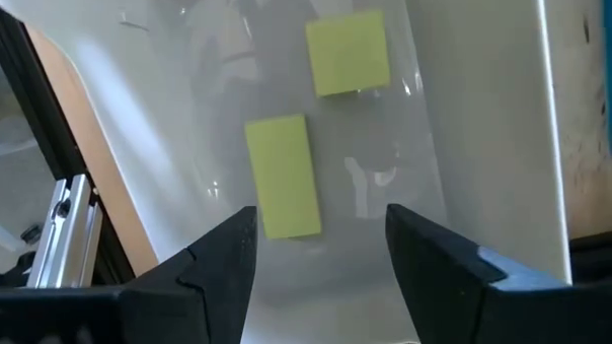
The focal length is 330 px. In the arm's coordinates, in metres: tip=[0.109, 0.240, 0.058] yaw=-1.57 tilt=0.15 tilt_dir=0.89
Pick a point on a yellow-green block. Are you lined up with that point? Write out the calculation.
Yellow-green block: at (278, 135)
Spot straight below the gripper: (330, 160)
Offset right in the image ≈ -0.026 m
Offset up in the image ≈ 0.016 m
Image right, in the arm's axes = (cos(yaw), sin(yaw)) = (cos(-1.57), sin(-1.57)) = (0.001, -1.000)
Image up, in the arm's axes = (-sin(yaw), cos(yaw)) = (1.000, 0.001)
Move = offset right × image right + offset up × image up = -0.026 × (0.001, -1.000) + 0.016 × (1.000, 0.001) = (0.016, 0.026) m
Target = tip + move = (0.109, 0.240) + (0.016, 0.026) = (0.125, 0.266) m
Distance to move = √(0.016² + 0.026²) = 0.031 m
Lined up (within 0.02 m)? 0.031 ≥ 0.02, so no
